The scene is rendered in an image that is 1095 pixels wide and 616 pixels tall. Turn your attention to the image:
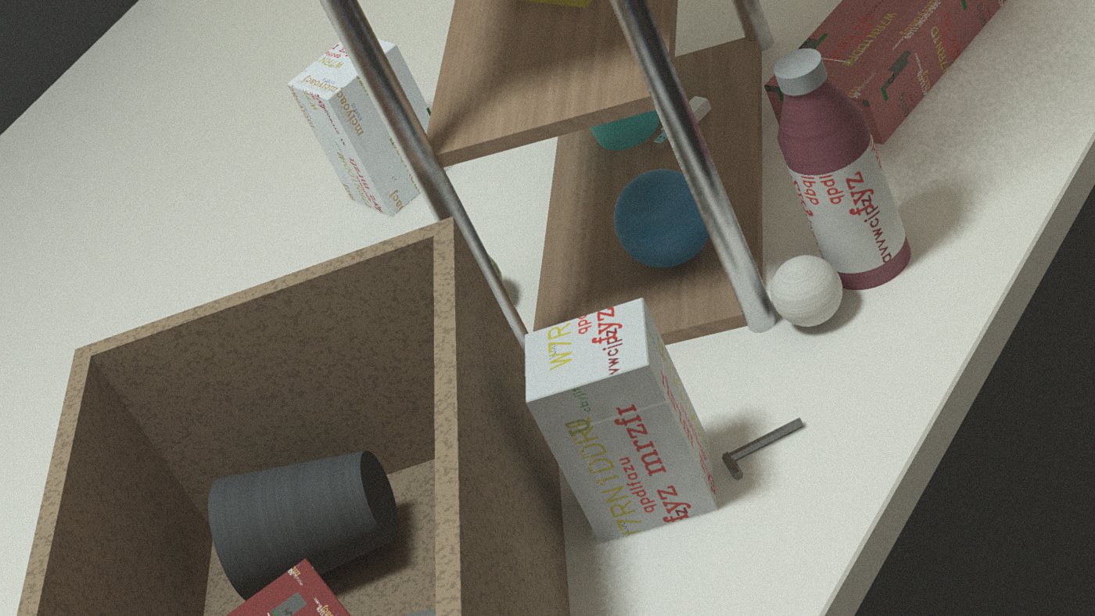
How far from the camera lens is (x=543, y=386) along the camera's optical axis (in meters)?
1.139

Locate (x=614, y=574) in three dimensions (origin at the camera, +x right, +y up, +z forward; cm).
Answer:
(4.0, -15.8, 118.4)

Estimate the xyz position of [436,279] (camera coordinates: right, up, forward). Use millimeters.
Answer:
(-65, 17, 1175)

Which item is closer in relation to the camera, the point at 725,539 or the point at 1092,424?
the point at 725,539

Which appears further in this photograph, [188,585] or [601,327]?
[188,585]

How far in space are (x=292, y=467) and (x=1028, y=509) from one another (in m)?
1.061

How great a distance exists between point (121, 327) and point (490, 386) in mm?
528

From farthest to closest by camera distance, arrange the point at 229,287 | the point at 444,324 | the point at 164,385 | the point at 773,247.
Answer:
the point at 229,287 → the point at 773,247 → the point at 164,385 → the point at 444,324

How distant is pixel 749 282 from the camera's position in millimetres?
1273

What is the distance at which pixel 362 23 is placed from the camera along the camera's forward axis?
1.174 m

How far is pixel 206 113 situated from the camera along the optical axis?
71.48 inches

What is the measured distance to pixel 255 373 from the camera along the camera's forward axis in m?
1.269

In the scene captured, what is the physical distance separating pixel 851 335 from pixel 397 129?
1.028ft

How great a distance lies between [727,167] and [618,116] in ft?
0.785

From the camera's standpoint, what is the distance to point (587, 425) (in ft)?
3.765

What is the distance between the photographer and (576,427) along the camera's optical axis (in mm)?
1148

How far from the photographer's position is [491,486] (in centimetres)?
109.3
